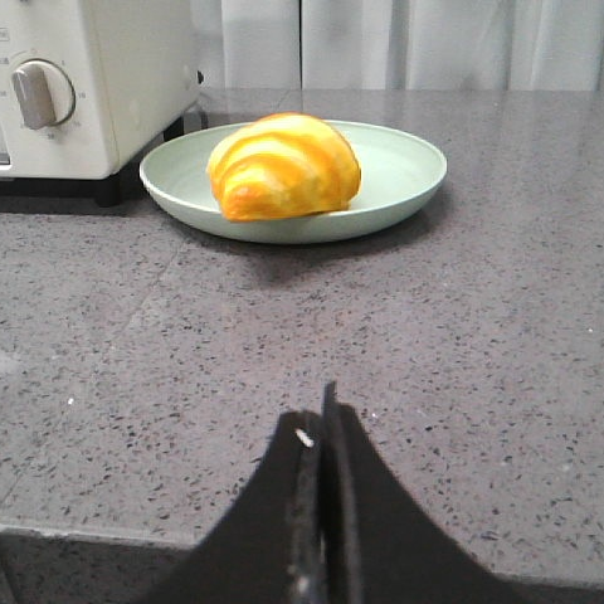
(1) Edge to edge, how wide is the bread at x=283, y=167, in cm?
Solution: About 7.9cm.
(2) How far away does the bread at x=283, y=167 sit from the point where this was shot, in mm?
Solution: About 297mm.
